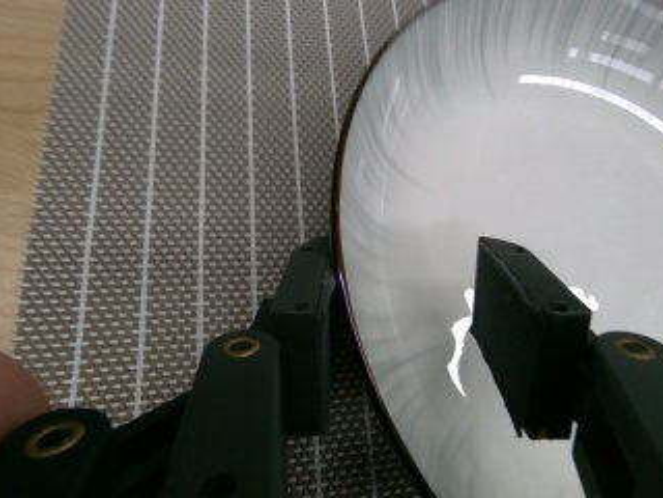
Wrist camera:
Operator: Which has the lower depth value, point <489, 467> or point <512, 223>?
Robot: point <489, 467>
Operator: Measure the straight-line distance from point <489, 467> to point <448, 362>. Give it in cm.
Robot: 2.3
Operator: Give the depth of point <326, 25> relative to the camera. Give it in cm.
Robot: 15.0
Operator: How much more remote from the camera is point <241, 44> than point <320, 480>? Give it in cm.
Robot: 4.0
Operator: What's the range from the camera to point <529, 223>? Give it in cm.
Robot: 12.6
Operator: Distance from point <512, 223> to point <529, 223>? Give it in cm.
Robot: 0.6
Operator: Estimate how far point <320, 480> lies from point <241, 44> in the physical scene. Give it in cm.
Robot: 12.3
